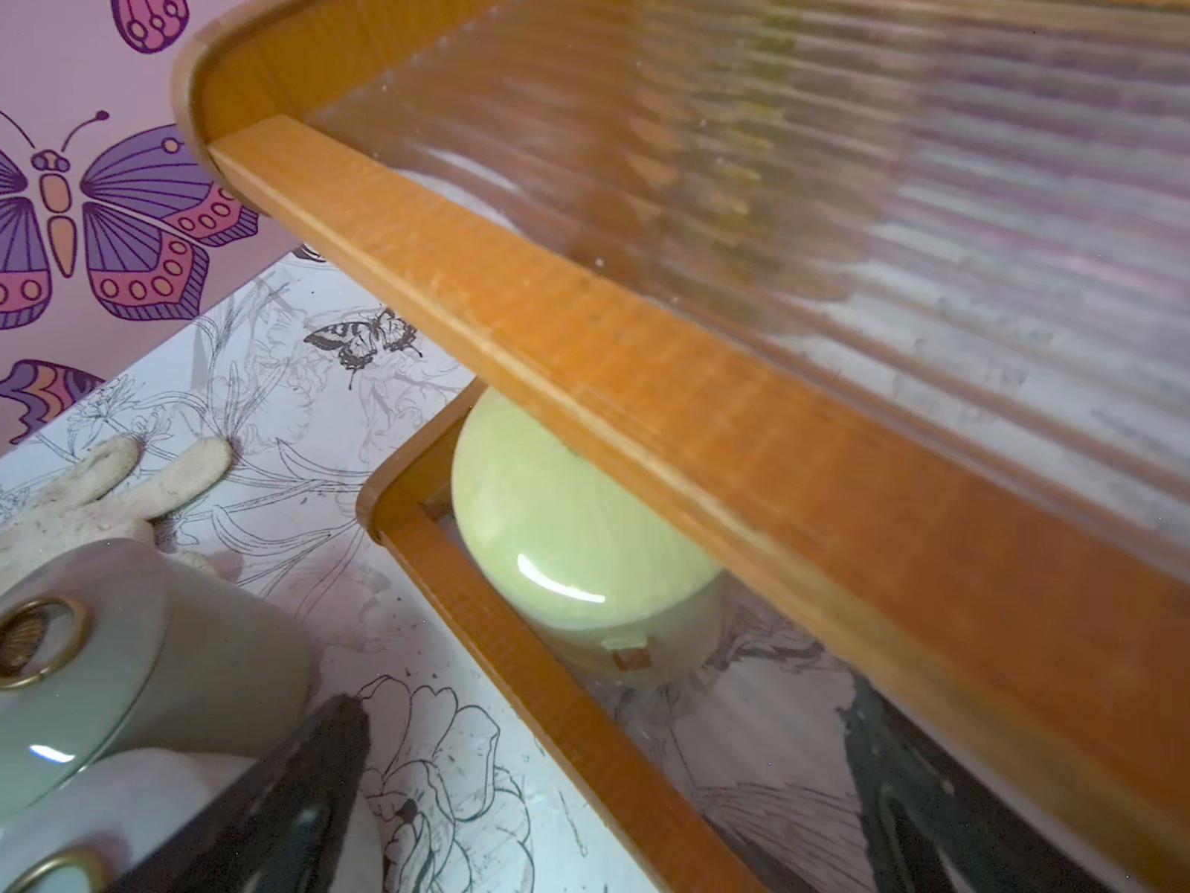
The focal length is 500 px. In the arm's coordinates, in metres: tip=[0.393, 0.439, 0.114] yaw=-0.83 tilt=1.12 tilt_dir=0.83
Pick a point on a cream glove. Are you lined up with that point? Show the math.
Cream glove: at (70, 516)
Spot straight below the gripper: (646, 771)
Offset right in the picture ≈ -0.304 m
Offset up in the picture ≈ 0.110 m
Picture right, in the arm's axes = (cos(yaw), sin(yaw)) = (cos(-0.83), sin(-0.83)) = (0.675, -0.738)
Picture up, in the arm's axes = (-sin(yaw), cos(yaw)) = (0.738, 0.675)
Move = offset right * picture right + offset up * picture up = -0.304 * (0.675, -0.738) + 0.110 * (0.738, 0.675) = (-0.124, 0.299) m
Target = tip + move = (0.393, 0.439) + (-0.124, 0.299) = (0.269, 0.738) m
Distance to move = sqrt((-0.124)^2 + 0.299^2) = 0.324 m
Lined up (within 0.02 m)? 0.324 >= 0.02, so no
